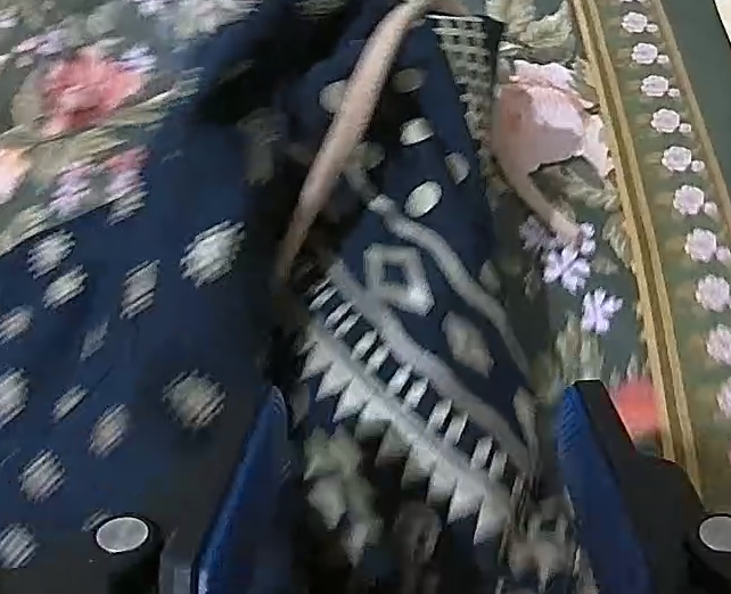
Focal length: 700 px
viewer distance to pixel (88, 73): 0.314 m
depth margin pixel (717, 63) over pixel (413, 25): 0.054 m
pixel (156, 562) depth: 0.079 m
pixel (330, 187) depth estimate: 0.171 m
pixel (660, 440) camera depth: 0.176 m
